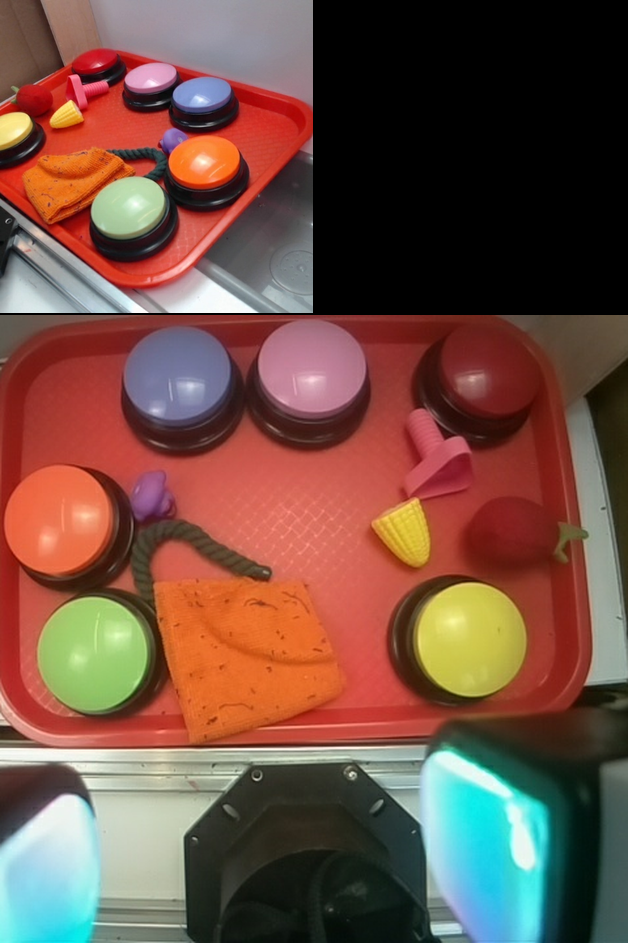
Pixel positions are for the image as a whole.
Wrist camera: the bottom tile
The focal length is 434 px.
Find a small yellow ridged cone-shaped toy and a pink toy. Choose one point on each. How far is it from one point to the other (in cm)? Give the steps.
Small yellow ridged cone-shaped toy: pixel (405, 531), depth ≈ 27.7 cm
Pink toy: pixel (440, 458), depth ≈ 26.6 cm
Gap across the image ≈ 4.9 cm
Depth gap = 27.7 − 26.6 = 1.1 cm
Distance = √(gap across the image² + depth gap²) = √(4.9² + 1.1²) = 5.0 cm
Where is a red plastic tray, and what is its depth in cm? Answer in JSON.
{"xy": [297, 511], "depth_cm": 30.0}
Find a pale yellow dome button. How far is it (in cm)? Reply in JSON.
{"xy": [470, 639], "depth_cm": 26.2}
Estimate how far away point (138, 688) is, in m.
0.267
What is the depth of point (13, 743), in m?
0.294
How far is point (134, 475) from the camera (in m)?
0.301
